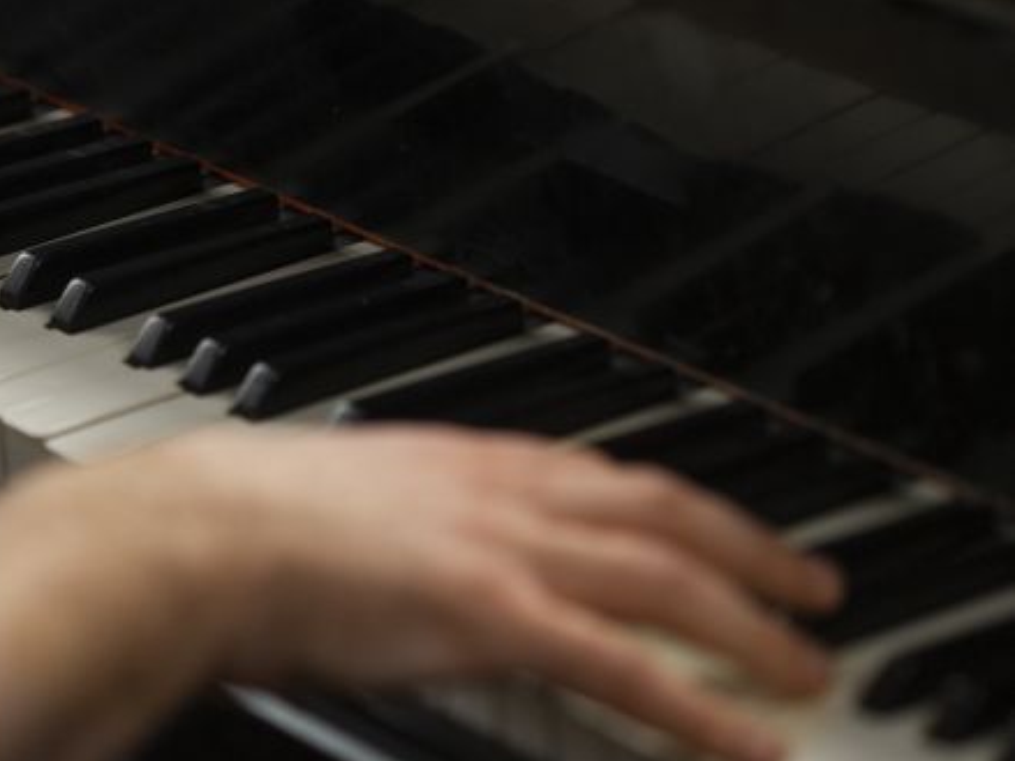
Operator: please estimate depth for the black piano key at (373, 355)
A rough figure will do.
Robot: approximately 5ft
